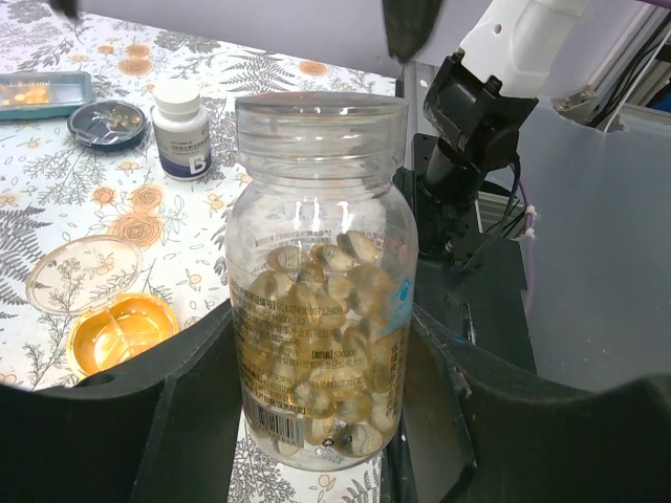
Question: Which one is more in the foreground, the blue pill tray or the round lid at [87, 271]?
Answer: the round lid

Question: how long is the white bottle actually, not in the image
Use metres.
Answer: 0.095 metres

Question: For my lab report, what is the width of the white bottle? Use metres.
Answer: 0.048 metres

